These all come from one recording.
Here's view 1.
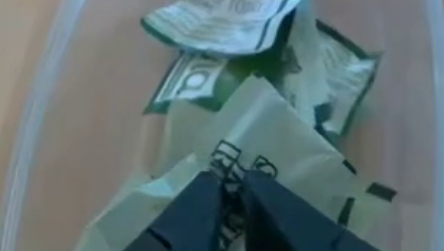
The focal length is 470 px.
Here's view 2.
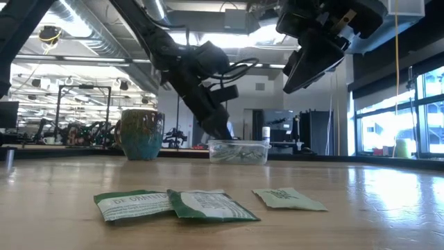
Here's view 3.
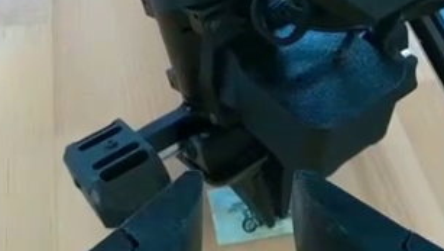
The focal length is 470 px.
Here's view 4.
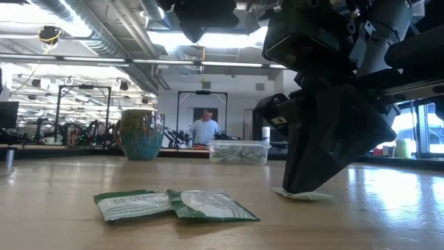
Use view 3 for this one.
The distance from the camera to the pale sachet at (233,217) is 0.282 m.
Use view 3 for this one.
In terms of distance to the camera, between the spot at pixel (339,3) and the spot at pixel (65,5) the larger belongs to the spot at pixel (65,5).
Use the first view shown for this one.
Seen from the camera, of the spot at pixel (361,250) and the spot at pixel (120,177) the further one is the spot at pixel (120,177).
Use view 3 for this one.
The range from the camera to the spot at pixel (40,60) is 0.322 m.
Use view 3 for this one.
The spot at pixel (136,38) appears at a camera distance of 0.341 m.
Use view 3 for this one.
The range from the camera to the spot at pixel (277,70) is 0.185 m.
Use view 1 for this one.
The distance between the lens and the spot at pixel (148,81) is 0.159 m.
